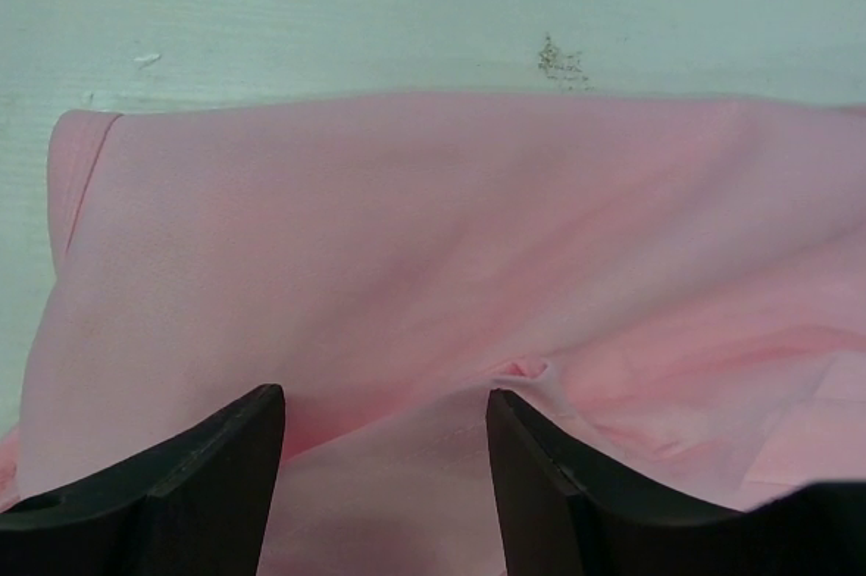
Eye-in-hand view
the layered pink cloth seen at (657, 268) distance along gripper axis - 4.3 centimeters
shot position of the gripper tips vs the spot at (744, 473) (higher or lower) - higher
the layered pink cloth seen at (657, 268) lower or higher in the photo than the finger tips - higher
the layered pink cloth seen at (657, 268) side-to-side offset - right: 8.1 centimeters
